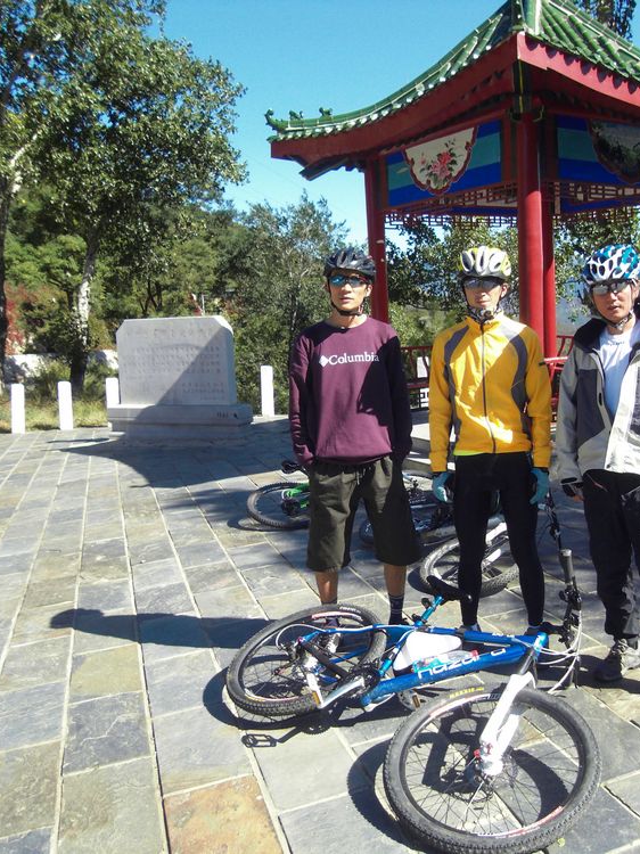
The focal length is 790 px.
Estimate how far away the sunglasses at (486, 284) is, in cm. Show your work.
Endpoints: (461, 284), (505, 284)
Real span ≈ 18.9 cm
Apparent span = 505 - 461 = 44 px
Distance from the camera = focal length × real span / apparent span = 790 × 18.9 / 44 = 339.3 cm
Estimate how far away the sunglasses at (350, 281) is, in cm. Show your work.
Endpoints: (327, 279), (372, 281)
Real span ≈ 19.9 cm
Apparent span = √((372 - 327)² + (281 - 279)²) = 45 px
Distance from the camera = focal length × real span / apparent span = 790 × 19.9 / 45 = 349.4 cm
